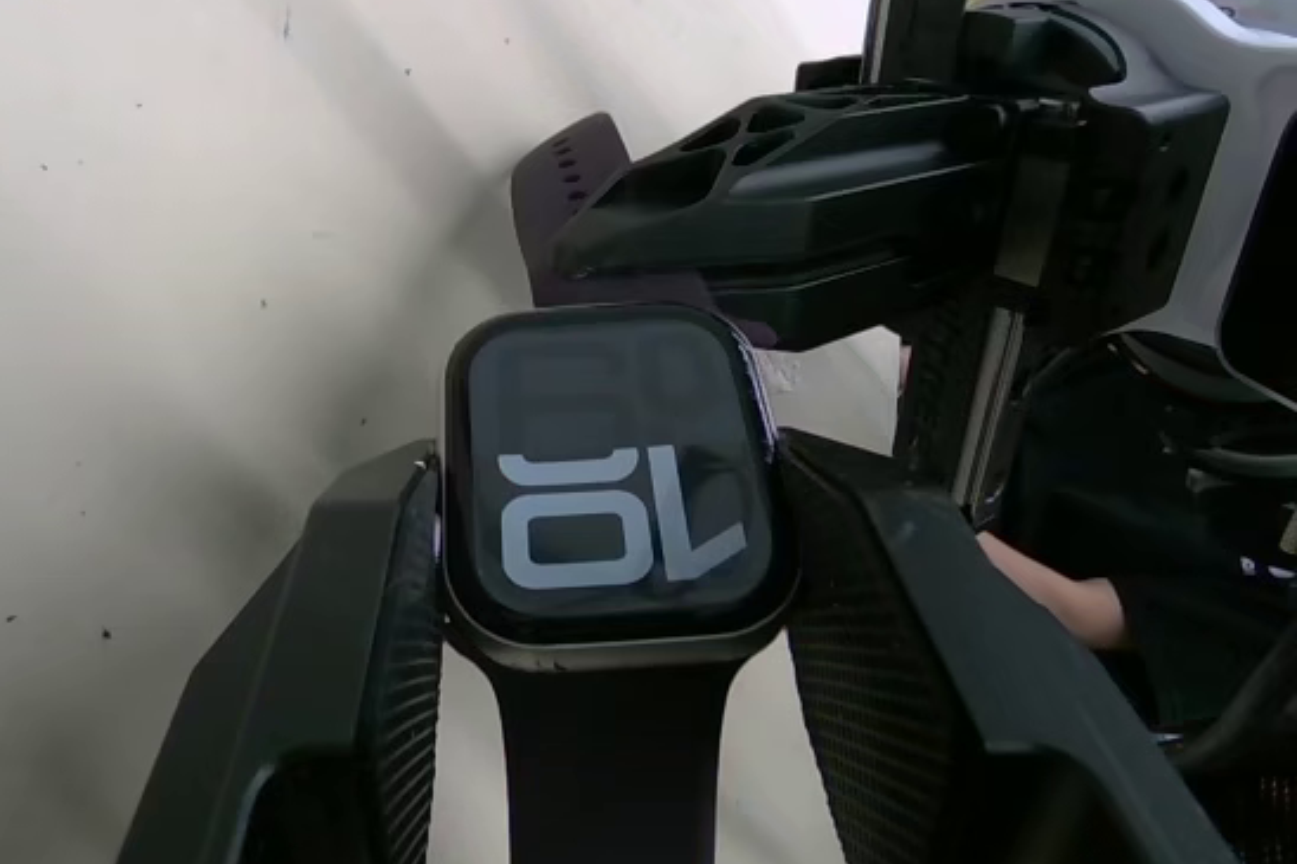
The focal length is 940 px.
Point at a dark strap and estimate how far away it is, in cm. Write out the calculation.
Location: (611, 746)
Opposite edges: (510, 807), (713, 807)
Span in the image = 713 - 510 = 203 px
Physical span ≈ 2.1 cm
Depth = focal length * physical span / span in the image = 940 * 2.1 / 203 = 9.7 cm
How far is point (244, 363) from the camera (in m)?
0.155
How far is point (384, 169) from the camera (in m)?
0.201
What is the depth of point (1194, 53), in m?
0.140
